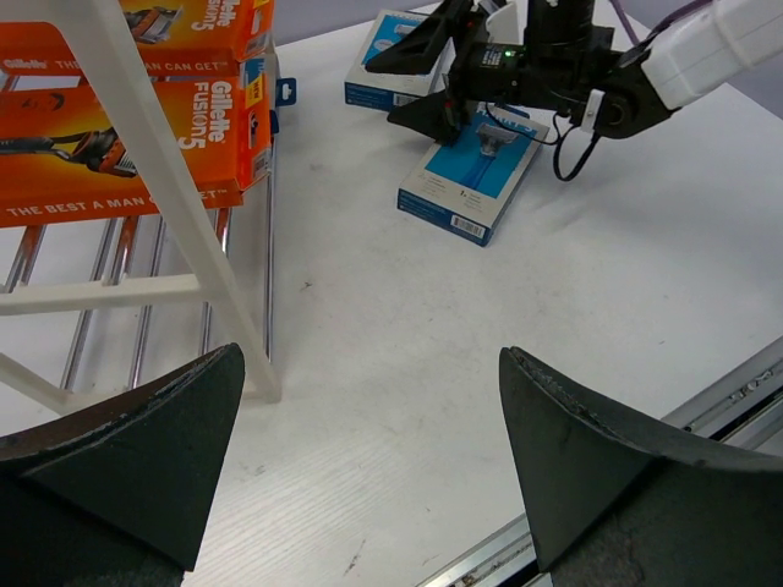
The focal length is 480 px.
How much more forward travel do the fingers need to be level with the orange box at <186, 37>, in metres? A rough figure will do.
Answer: Roughly 0.29 m.
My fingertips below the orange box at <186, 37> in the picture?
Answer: Yes.
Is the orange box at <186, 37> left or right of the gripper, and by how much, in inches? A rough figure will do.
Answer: It comes to 6 in to the left.
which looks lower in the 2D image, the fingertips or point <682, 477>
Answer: Point <682, 477> is lower in the 2D image.
